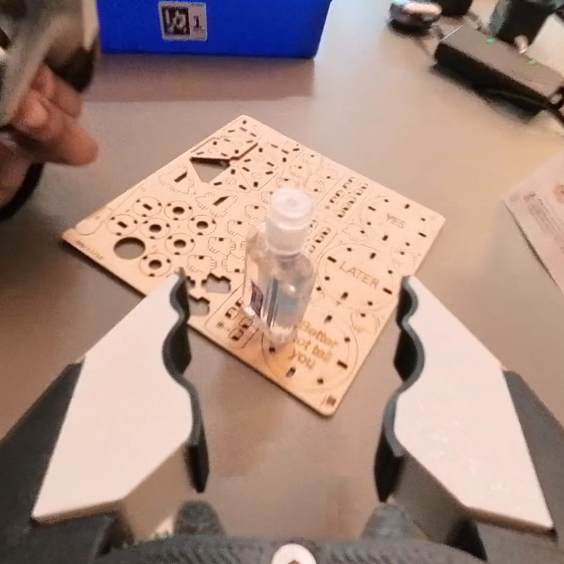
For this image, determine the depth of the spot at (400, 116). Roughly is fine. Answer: Roughly 0.37 metres from the viewpoint.
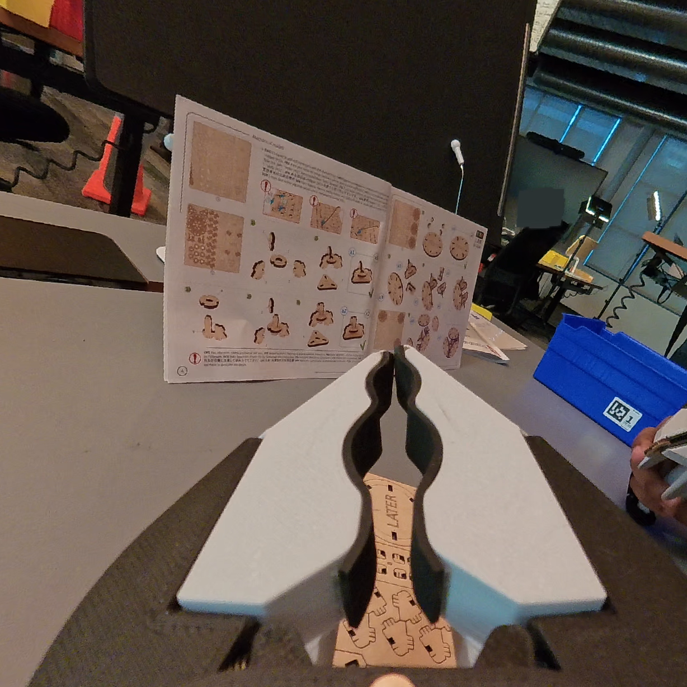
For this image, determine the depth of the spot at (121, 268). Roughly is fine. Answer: Roughly 0.43 metres from the viewpoint.
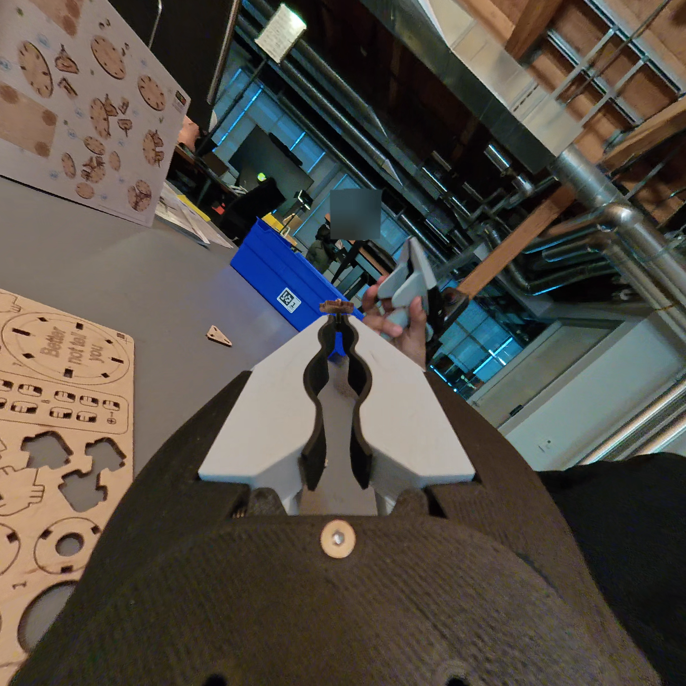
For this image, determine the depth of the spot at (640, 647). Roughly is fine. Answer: Roughly 0.19 metres from the viewpoint.
